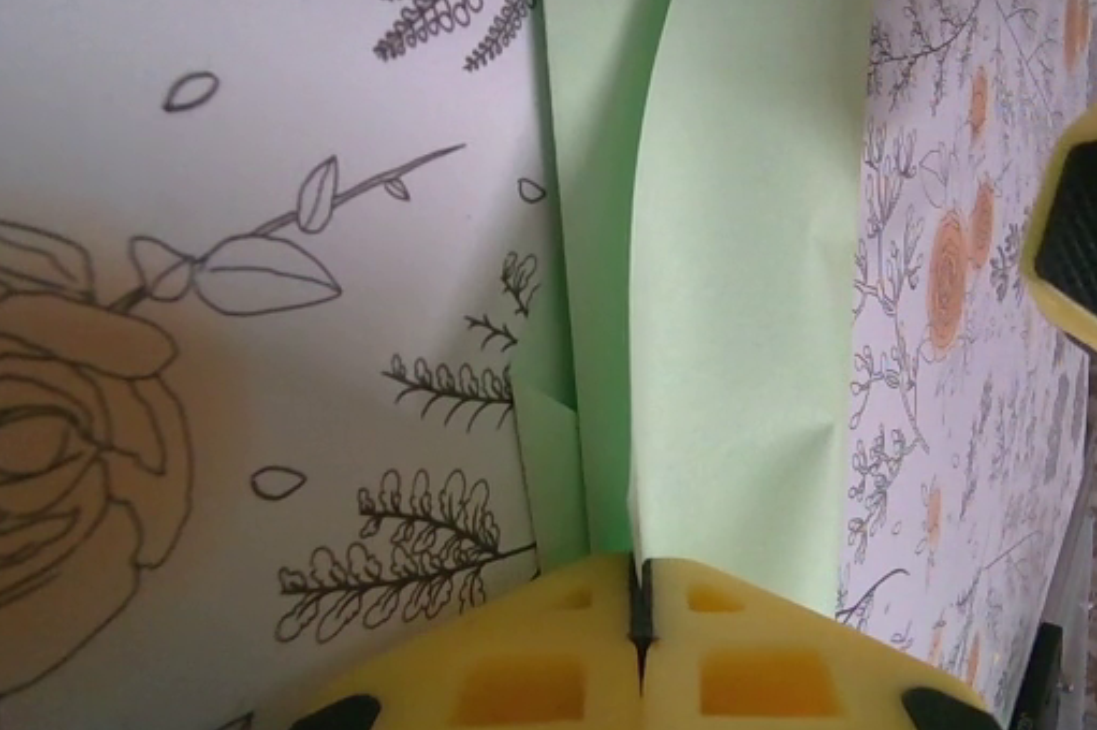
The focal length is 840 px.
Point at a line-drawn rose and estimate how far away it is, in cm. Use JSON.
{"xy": [61, 443], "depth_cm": 5.3}
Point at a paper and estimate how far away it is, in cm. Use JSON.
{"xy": [748, 179], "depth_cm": 11.6}
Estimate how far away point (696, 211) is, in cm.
10.8
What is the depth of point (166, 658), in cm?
5.9
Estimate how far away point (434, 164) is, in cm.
7.6
